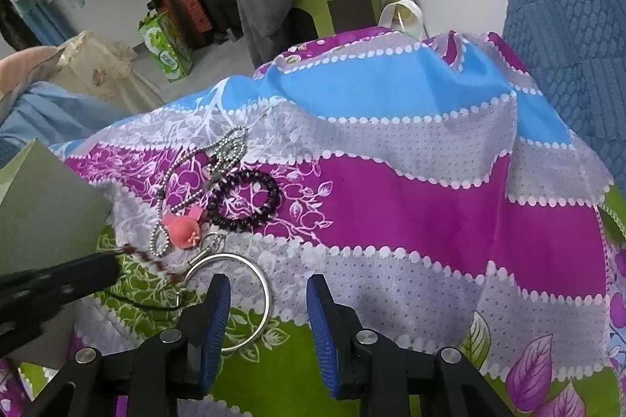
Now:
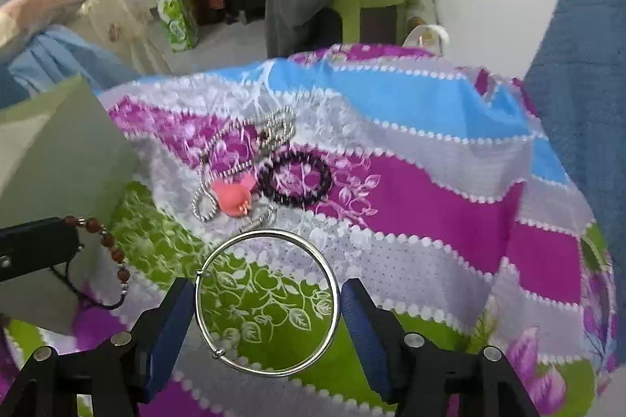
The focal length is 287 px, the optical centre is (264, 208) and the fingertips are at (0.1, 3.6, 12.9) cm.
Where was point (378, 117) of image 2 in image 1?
[332, 114]
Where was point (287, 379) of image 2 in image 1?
[238, 412]
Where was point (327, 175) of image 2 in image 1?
[274, 191]
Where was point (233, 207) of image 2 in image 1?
[182, 240]
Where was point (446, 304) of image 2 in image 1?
[413, 326]
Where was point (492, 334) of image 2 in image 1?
[484, 359]
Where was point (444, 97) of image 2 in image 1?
[403, 74]
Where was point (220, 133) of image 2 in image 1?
[174, 165]
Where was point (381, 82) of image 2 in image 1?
[333, 75]
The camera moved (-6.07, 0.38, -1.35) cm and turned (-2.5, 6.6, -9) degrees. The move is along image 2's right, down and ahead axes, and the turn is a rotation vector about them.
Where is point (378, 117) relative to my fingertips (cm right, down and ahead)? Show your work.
Match in image 1: (332, 114)
Lens distortion: too large to triangulate
Depth by eye ~ 23.8 cm
Right of the camera ~ 10.4 cm
Down from the camera ~ -8.3 cm
Offset = (right, down, depth) - fingertips = (10.4, -8.3, 23.8) - (0.1, 3.6, 12.9) = (10.3, -11.9, 10.9) cm
Would closing now pinch that exact spot? no
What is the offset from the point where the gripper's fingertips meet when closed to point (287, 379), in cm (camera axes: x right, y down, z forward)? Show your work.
Match in image 1: (238, 412)
Lens distortion: too large to triangulate
Depth by eye ~ 14.5 cm
Right of the camera ~ 1.3 cm
Down from the camera ~ 10.0 cm
Offset = (right, down, depth) - fingertips = (1.3, 10.0, 14.5) - (0.1, 3.6, 12.9) = (1.2, 6.4, 1.6) cm
Would closing now pinch that exact spot? no
